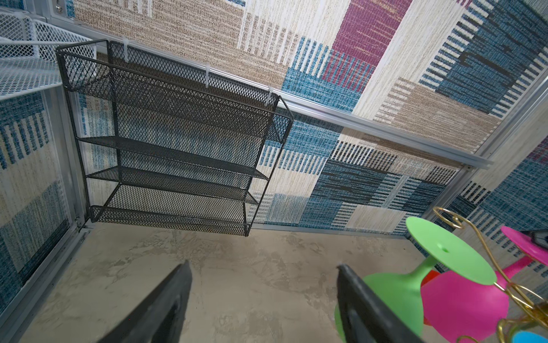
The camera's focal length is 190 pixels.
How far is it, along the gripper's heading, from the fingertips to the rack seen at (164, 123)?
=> 37 cm.
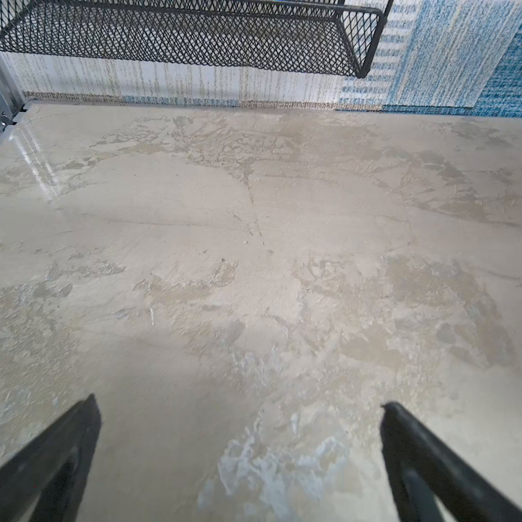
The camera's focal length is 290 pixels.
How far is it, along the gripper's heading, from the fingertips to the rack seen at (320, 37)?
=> 31 cm.
